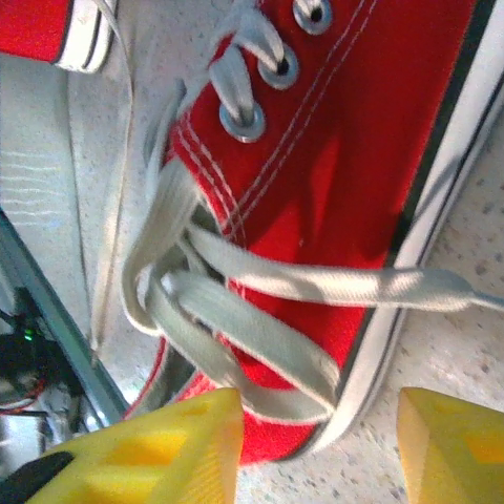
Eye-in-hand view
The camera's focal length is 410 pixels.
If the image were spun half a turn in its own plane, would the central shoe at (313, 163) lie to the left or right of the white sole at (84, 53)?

Left.

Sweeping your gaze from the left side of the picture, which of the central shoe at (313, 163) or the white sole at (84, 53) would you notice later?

The central shoe.

